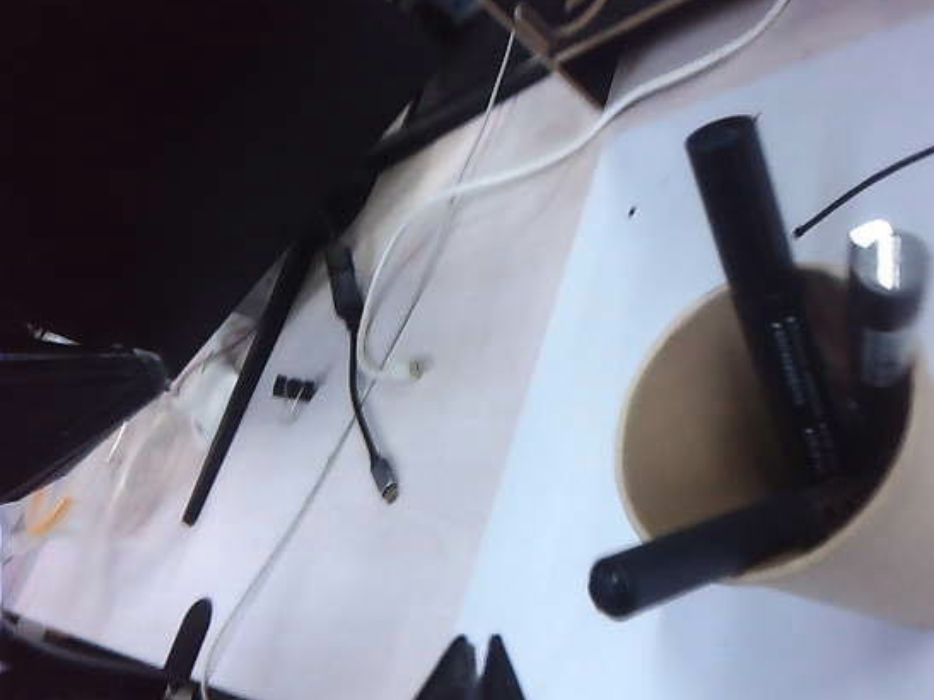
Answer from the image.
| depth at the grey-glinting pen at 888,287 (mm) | 123 |
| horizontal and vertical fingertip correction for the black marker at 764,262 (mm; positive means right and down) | (+51, -10) |
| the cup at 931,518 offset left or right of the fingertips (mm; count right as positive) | +84 |
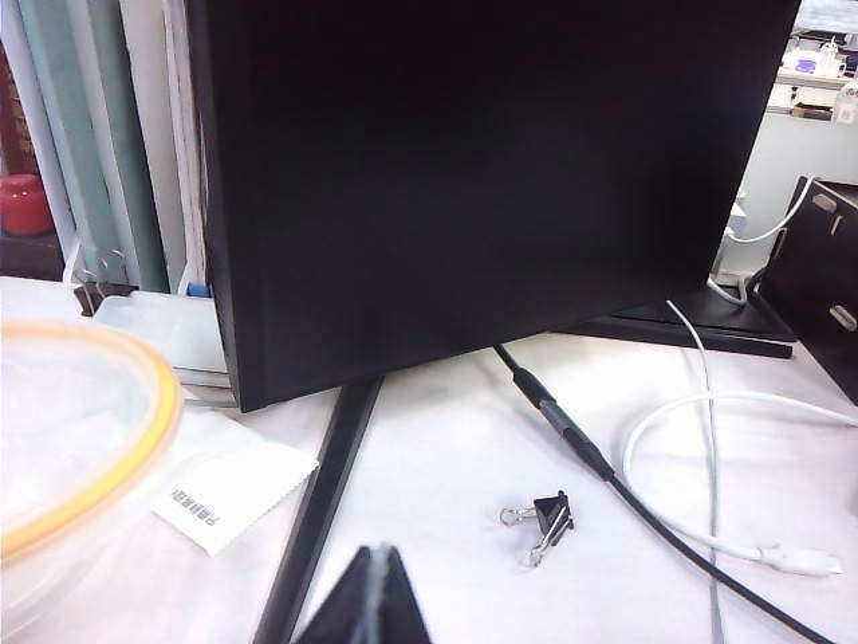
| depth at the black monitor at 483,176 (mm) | 311 |
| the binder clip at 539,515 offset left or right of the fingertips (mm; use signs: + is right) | +57 |
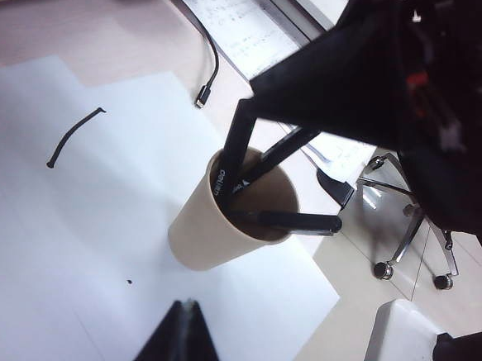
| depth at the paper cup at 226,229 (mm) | 238 |
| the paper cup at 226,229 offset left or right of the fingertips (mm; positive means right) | +9 |
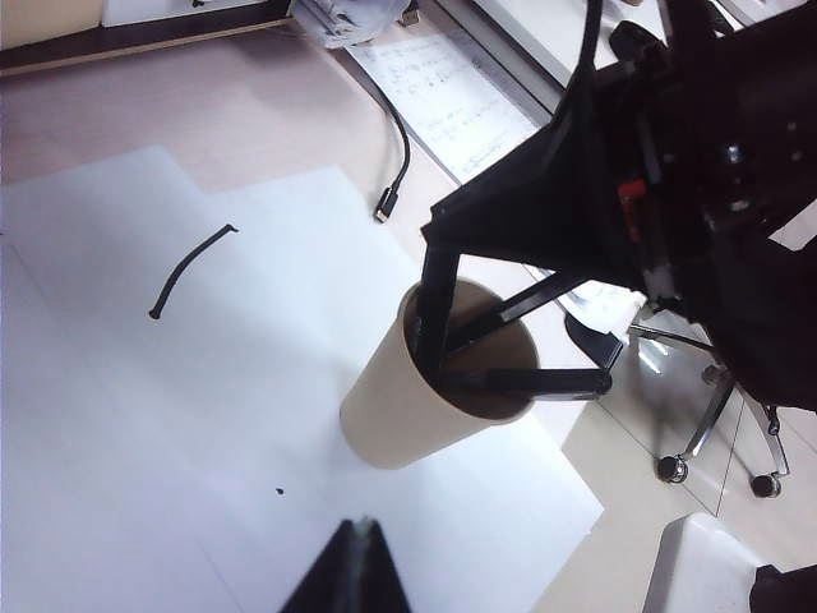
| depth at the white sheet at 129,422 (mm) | 262 |
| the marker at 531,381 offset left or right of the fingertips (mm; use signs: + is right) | +56 |
